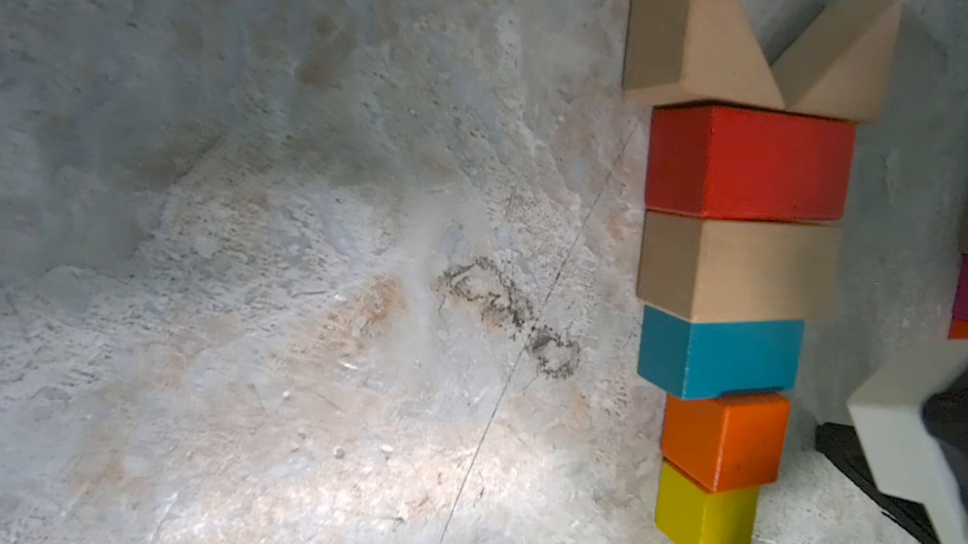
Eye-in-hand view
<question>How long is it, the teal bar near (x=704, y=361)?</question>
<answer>56 millimetres</answer>
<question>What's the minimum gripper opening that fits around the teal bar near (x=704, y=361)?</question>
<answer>23 millimetres</answer>
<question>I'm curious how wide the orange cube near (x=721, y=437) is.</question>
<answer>41 millimetres</answer>
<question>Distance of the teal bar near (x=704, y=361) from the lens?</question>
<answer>185 millimetres</answer>
